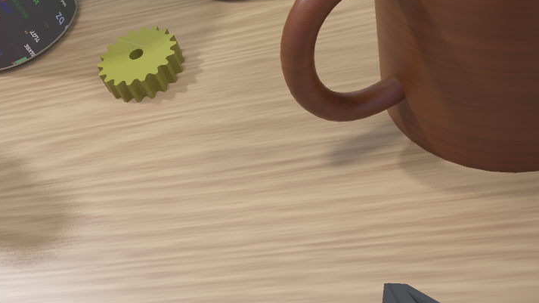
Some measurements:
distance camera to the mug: 14.5 cm
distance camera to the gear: 24.3 cm
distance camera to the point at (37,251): 20.6 cm
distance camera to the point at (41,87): 27.5 cm
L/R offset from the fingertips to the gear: left 3.0 cm
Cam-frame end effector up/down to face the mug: up
